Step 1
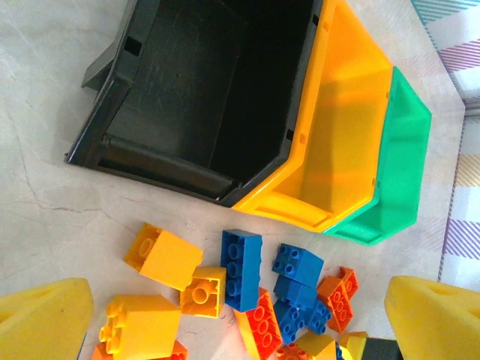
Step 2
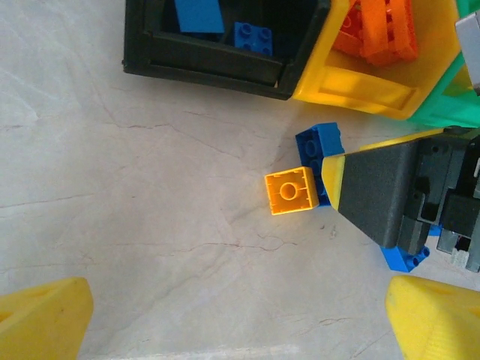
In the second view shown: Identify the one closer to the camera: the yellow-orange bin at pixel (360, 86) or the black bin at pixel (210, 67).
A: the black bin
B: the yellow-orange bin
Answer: A
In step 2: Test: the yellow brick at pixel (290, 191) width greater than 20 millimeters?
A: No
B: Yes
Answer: B
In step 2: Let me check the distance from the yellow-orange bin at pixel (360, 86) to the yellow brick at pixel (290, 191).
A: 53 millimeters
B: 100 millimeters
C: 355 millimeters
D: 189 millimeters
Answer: B
